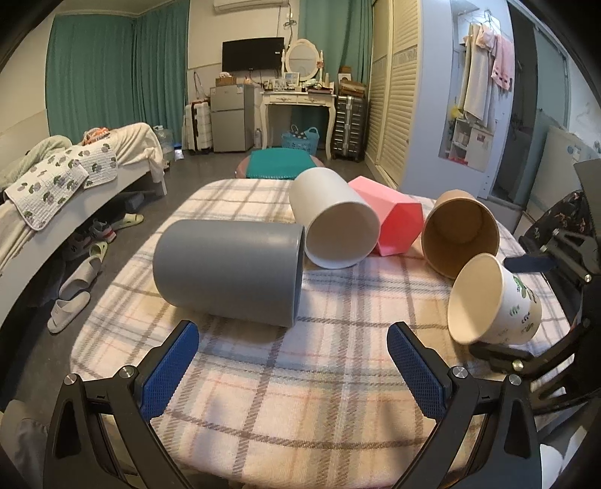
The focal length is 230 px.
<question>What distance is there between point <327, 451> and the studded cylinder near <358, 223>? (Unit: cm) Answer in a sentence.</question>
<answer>I'd need a view that shows the studded cylinder, and this one doesn't.</answer>
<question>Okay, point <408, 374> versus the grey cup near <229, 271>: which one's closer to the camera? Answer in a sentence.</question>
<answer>Point <408, 374> sits closer.</answer>
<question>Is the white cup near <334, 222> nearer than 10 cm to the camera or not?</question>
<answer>no</answer>
